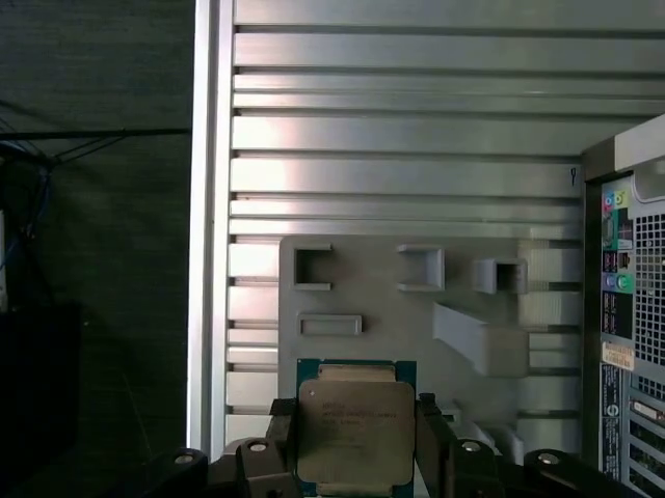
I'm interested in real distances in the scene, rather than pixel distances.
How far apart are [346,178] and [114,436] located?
123.5 centimetres

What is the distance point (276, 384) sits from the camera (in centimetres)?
38.2

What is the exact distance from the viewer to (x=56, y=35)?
1272 mm

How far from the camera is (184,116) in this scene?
126.3 cm

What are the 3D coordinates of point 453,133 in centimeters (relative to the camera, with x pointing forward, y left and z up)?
(38.5, -11.5, 11.3)

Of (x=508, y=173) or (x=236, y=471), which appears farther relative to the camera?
(x=508, y=173)

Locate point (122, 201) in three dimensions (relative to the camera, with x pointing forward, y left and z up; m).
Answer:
(1.249, 0.635, 0.157)

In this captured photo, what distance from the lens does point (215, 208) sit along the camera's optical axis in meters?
0.390

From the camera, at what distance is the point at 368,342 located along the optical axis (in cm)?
37.6

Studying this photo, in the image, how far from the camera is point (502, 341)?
9.29 inches

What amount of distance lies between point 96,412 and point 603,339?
1.341 meters

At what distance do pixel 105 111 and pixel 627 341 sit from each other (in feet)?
4.654

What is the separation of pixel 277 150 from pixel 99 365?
1.143 metres

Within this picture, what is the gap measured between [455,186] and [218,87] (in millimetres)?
241

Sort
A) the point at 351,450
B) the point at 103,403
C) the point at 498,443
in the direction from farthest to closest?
the point at 103,403, the point at 498,443, the point at 351,450

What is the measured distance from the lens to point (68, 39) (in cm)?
127.1

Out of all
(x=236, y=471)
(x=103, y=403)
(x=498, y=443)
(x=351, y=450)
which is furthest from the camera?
(x=103, y=403)

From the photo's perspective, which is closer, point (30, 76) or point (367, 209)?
point (367, 209)

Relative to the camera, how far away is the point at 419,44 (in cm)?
38.7

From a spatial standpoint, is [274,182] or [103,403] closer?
[274,182]

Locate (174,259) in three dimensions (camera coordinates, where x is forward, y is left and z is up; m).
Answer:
(1.242, 0.472, -0.020)

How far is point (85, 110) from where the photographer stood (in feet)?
4.149

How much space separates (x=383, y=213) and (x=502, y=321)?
14.7 cm
